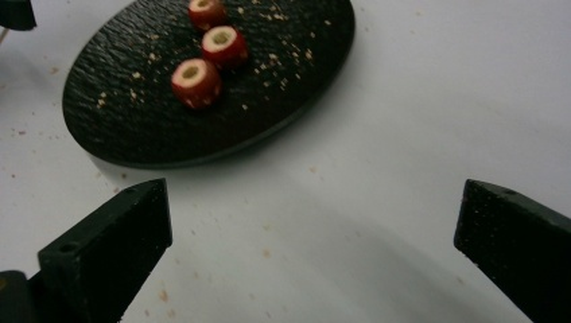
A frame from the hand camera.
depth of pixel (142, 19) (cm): 24.7
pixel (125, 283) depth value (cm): 6.7
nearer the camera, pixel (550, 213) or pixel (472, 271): pixel (550, 213)
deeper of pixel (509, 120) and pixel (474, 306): pixel (509, 120)
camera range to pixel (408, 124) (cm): 16.3
